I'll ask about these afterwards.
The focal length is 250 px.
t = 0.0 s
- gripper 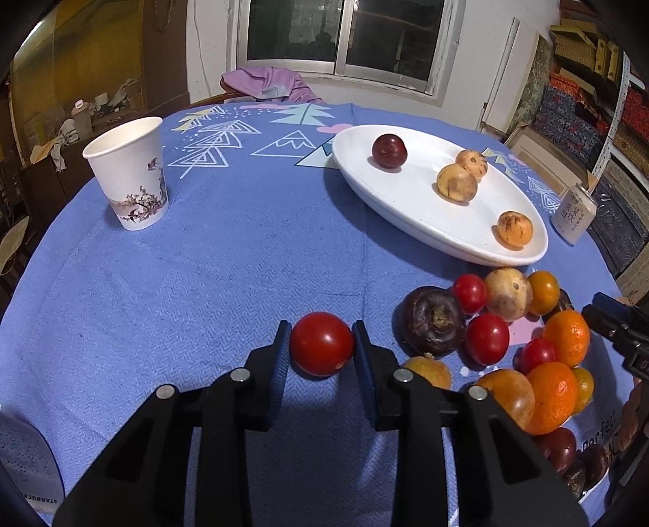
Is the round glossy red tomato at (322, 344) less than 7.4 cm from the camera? no
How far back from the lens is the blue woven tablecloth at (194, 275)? about 15.3 cm
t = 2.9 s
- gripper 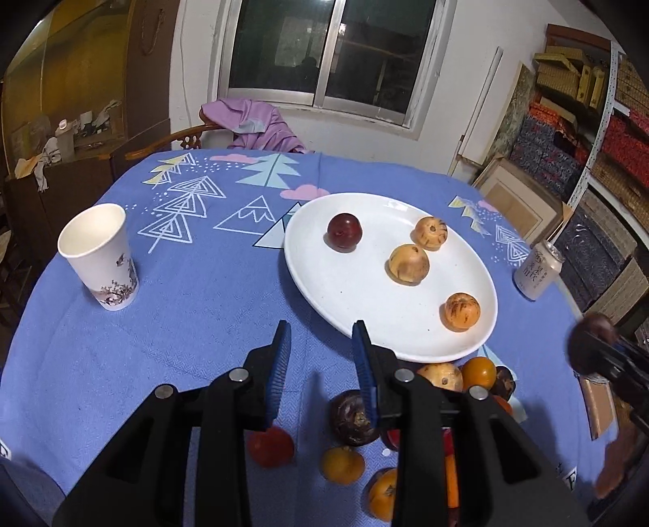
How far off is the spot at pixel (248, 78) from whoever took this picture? about 105.5 cm
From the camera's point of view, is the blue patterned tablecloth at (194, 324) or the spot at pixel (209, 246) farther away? the spot at pixel (209, 246)
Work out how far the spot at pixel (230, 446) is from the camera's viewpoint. about 4.6 cm
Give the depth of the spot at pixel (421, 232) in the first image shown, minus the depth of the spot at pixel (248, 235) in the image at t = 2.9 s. -13.7 cm
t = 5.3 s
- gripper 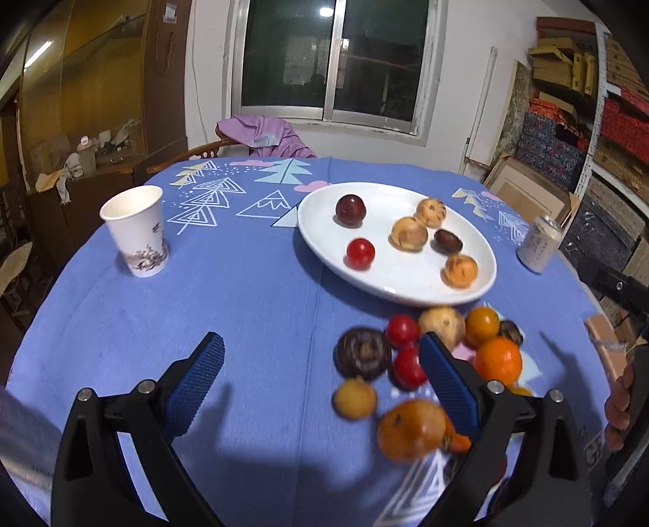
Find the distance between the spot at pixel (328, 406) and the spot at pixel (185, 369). about 11.6 cm
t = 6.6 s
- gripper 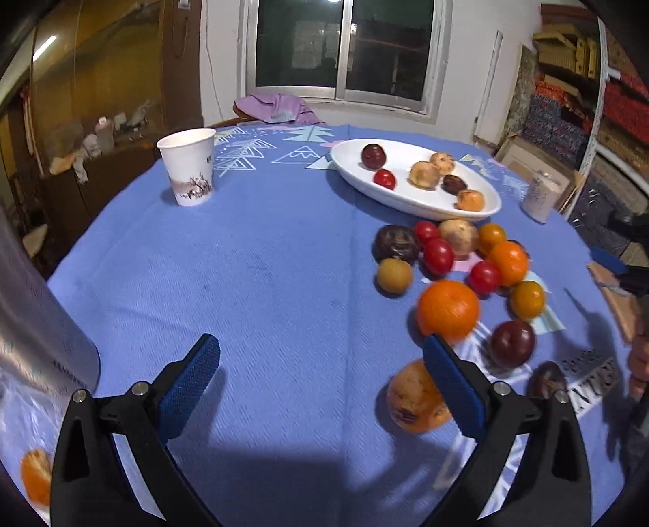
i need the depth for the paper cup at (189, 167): about 23.7 cm
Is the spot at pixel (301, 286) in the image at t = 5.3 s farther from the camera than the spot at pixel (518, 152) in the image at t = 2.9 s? no
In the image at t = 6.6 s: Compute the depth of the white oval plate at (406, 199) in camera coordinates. about 23.4 cm
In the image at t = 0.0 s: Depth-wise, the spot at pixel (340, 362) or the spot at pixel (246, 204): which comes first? the spot at pixel (340, 362)
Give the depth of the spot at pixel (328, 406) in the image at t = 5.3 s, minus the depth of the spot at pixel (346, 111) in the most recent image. -107.7 cm
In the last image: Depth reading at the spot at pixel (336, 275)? about 20.3 cm
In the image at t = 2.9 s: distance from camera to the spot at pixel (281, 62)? about 100.4 cm
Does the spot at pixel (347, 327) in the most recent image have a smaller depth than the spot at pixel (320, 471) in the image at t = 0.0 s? no
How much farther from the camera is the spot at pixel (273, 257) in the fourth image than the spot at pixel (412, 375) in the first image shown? 13.8 cm
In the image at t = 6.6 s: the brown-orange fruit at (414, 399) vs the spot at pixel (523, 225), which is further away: the spot at pixel (523, 225)
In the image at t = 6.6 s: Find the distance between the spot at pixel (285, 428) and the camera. about 11.5 cm
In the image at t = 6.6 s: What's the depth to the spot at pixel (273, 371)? about 14.1 cm
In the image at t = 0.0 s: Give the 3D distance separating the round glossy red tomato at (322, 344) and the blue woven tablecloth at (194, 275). about 10.1 cm
